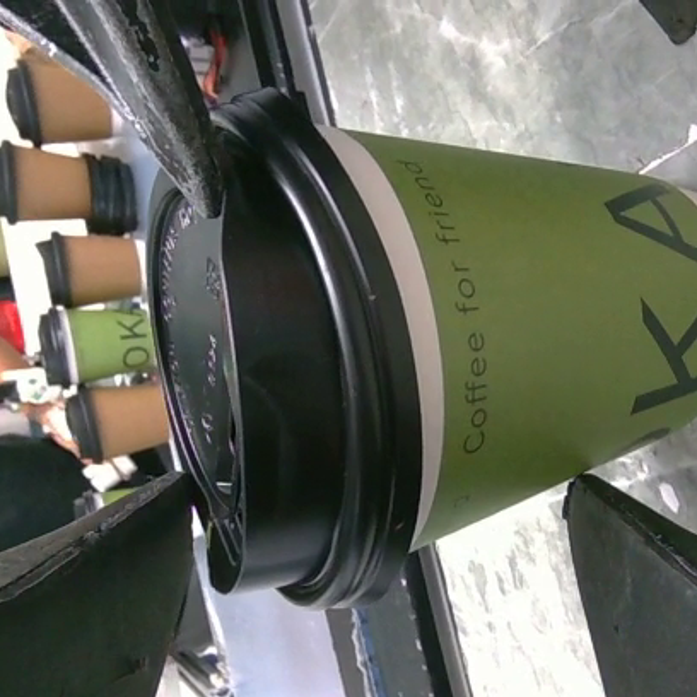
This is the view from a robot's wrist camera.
Check whether the cup at column 410, row 332 sits less than 2 inches away from the jaw tips.
[A] No
[B] Yes
[A] No
